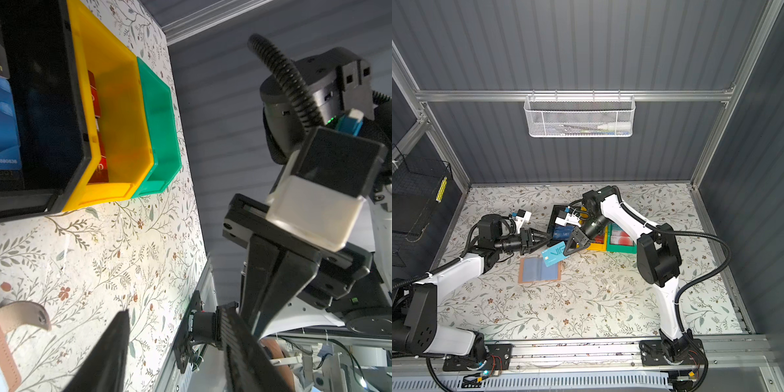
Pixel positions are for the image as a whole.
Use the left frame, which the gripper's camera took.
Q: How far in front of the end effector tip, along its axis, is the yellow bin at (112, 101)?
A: Approximately 26.1 cm.
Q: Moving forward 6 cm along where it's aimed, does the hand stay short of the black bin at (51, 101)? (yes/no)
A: Yes.
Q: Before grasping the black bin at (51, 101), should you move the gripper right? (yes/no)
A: No.
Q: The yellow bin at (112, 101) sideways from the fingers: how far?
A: Left by 8.4 cm.
